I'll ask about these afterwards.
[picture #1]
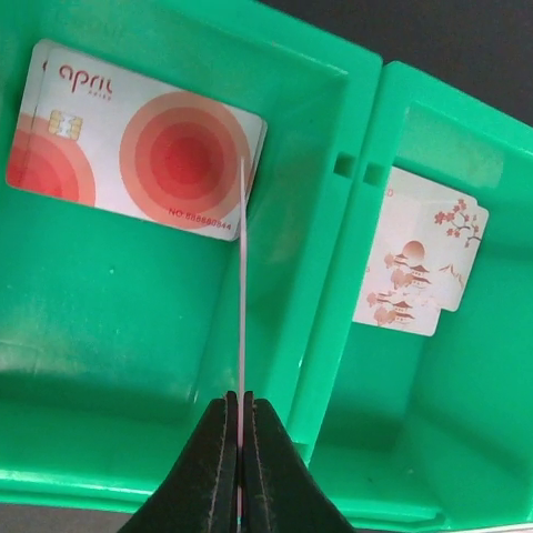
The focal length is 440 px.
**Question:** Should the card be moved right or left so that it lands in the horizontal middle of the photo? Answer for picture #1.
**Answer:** right

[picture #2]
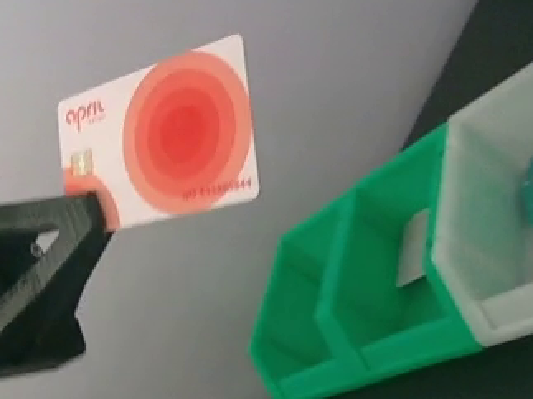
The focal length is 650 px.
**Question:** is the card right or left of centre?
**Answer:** left

